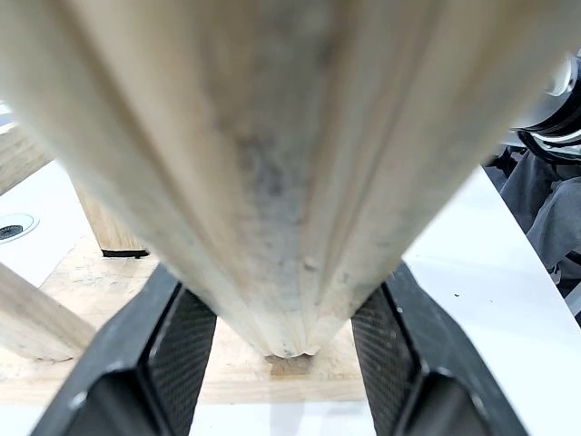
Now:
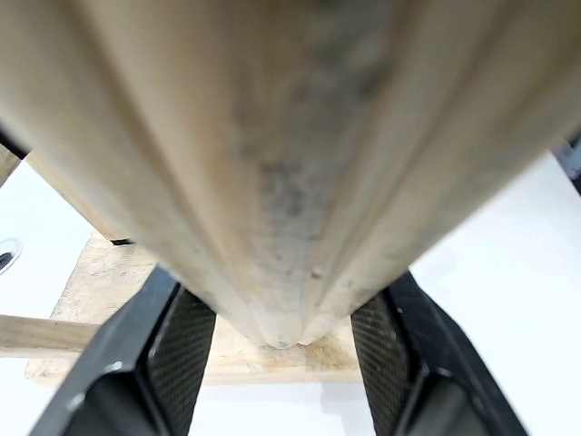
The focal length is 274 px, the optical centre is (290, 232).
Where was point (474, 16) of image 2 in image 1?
out of view
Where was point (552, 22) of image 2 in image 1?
out of view
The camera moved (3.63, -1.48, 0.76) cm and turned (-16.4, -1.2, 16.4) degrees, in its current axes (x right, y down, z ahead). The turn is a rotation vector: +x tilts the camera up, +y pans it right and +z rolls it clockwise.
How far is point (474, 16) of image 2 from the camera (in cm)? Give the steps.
Same point in image 1: out of view, so can't triangulate
Depth by eye ≈ 2.9 cm
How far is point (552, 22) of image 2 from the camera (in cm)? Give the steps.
Same point in image 1: out of view, so can't triangulate
Depth by eye ≈ 2.9 cm
